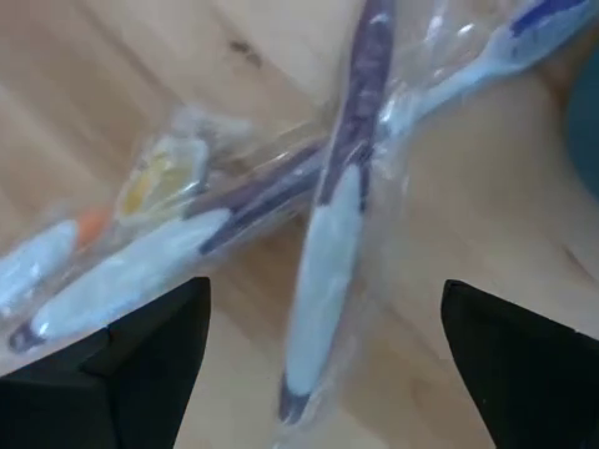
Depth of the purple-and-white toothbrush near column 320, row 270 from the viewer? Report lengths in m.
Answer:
0.109
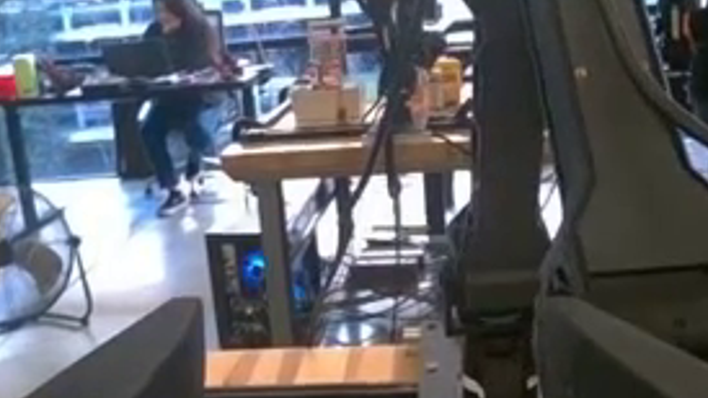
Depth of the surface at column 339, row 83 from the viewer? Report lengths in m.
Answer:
2.180
